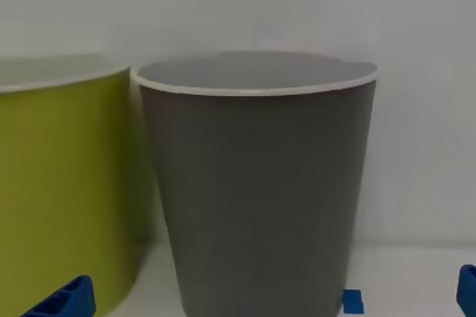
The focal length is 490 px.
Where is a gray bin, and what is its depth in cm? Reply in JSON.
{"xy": [260, 185], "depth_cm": 35.2}
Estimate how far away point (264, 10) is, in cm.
50.2
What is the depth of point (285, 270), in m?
0.388
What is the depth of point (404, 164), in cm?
54.7
